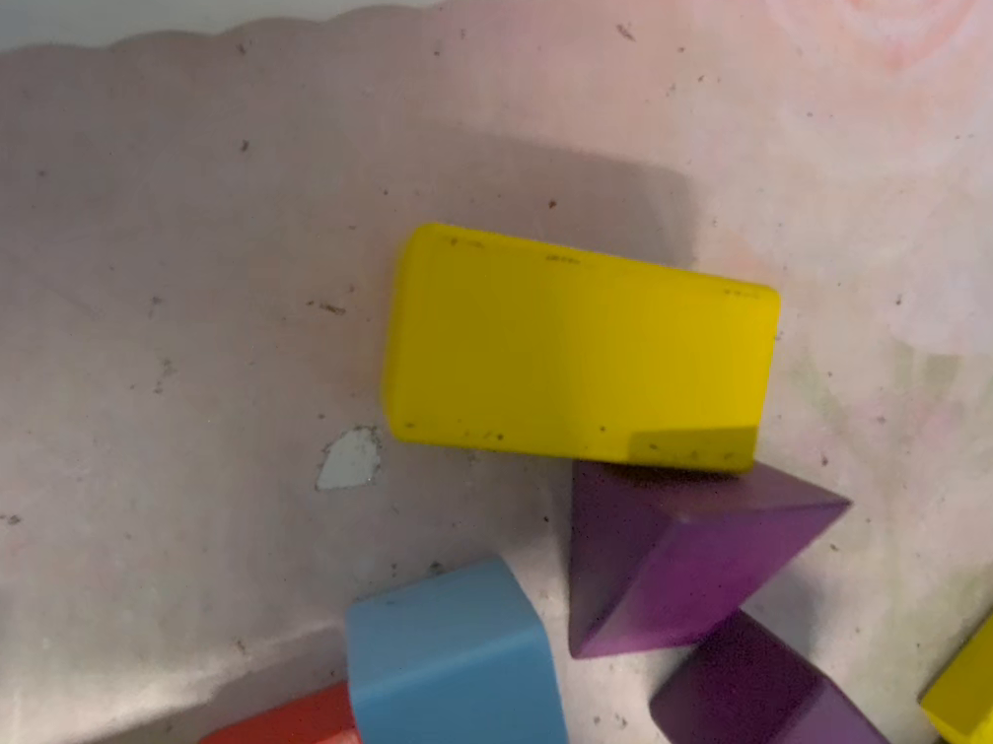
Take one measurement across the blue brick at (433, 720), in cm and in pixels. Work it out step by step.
Physical size ≈ 2.9 cm
Edges: (363, 740), (557, 687)
Size in the image = √((557 - 363)² + (740 - 687)²) = 201 px
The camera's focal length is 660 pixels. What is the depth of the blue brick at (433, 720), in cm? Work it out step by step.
Depth = focal length · physical size / size in the image = 660 · 2.9 / 201 = 9.5 cm
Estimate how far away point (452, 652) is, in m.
0.100
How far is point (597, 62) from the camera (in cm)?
11.5
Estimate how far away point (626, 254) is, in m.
0.121
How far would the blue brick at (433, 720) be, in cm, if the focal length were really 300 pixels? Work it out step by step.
Depth = focal length · physical size / size in the image = 300 · 2.9 / 201 = 4.3 cm
